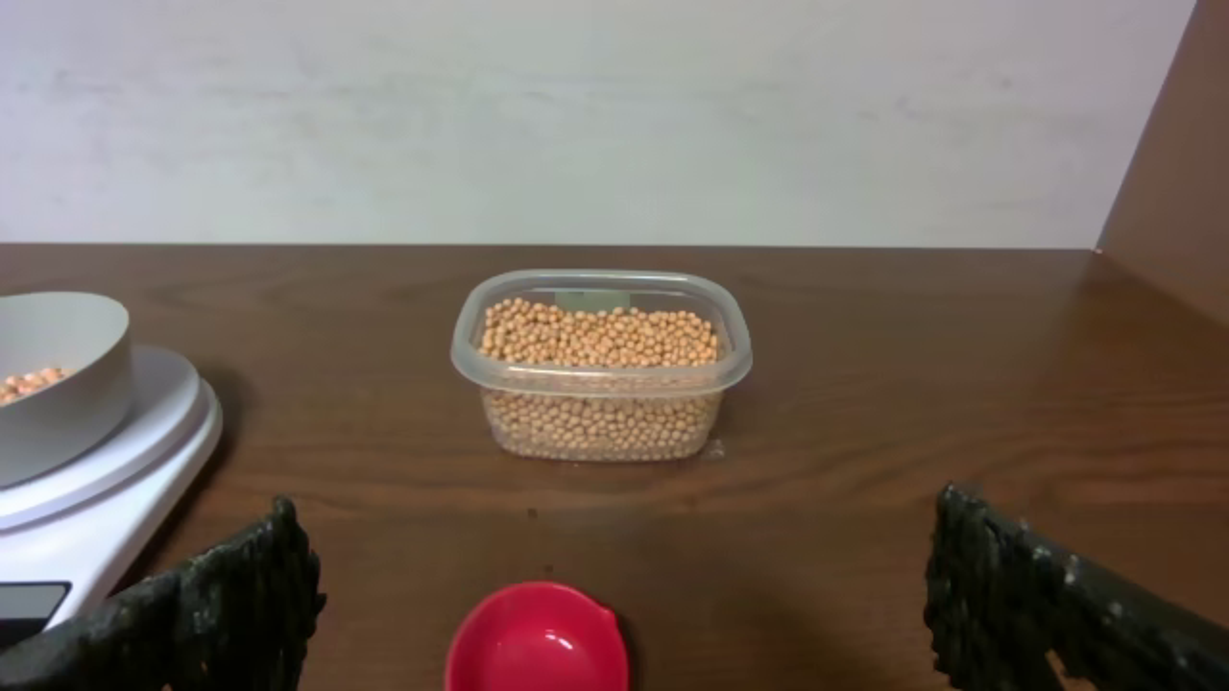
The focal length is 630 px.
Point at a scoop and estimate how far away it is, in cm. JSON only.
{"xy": [534, 642], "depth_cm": 23.8}
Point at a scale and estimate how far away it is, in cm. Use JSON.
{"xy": [83, 515], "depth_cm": 28.0}
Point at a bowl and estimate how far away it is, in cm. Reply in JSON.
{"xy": [62, 327], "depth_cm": 32.7}
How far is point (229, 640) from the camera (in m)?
0.08
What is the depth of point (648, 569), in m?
0.29
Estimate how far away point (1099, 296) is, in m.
0.55
